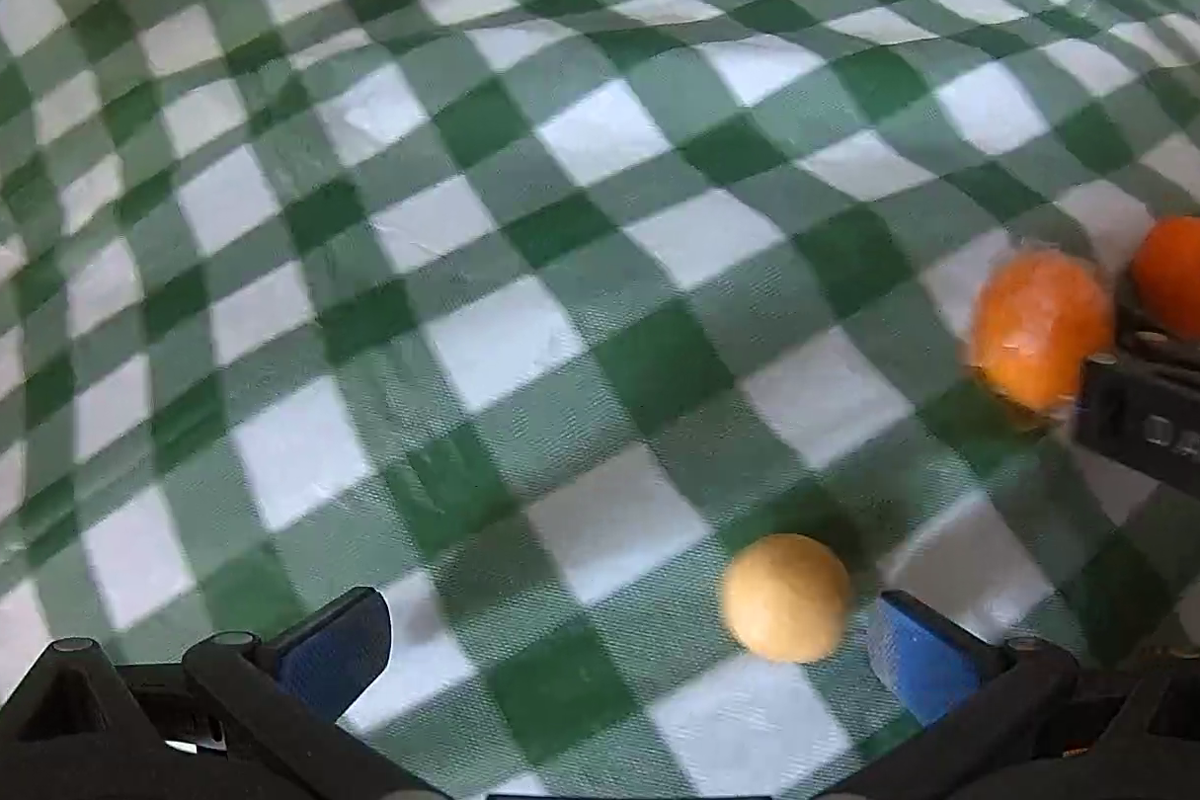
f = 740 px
<question>If you're looking at the pale yellow round fruit at 786,597 in the image and want to look at the bare orange at 1186,290 next, which way do you shift your gaze, left or right?</question>
<answer>right</answer>
<question>From the camera's view, does putting your hand on the left side of the bare orange at 1186,290 and pushing move the bare orange at 1186,290 toward the pale yellow round fruit at 786,597?</question>
<answer>no</answer>
